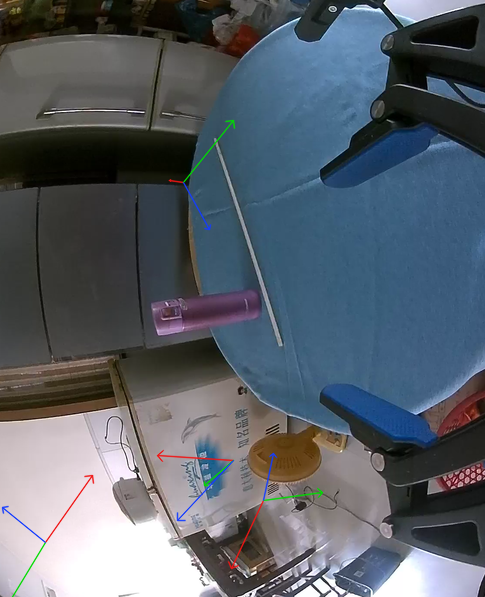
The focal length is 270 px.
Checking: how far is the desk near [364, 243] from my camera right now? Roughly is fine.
About 33 centimetres
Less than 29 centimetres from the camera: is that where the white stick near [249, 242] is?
No
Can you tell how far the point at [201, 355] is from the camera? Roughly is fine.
About 139 centimetres
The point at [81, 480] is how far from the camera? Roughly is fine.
About 132 centimetres
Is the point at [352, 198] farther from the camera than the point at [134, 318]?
No
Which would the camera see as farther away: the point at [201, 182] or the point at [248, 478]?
The point at [248, 478]
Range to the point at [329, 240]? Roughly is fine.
About 38 centimetres
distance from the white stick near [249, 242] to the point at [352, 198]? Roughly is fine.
About 26 centimetres
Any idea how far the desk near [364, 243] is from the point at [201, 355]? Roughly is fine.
About 119 centimetres
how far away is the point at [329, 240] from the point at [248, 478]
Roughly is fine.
About 143 centimetres
